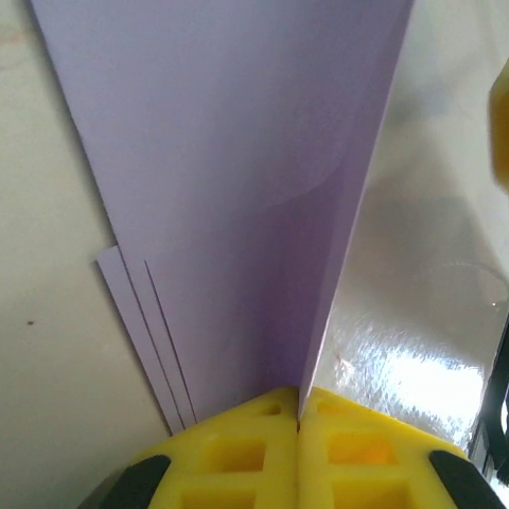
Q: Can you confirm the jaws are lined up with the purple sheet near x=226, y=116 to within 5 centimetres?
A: nope
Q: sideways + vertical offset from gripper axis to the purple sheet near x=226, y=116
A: left by 1.6 centimetres; up by 6.0 centimetres
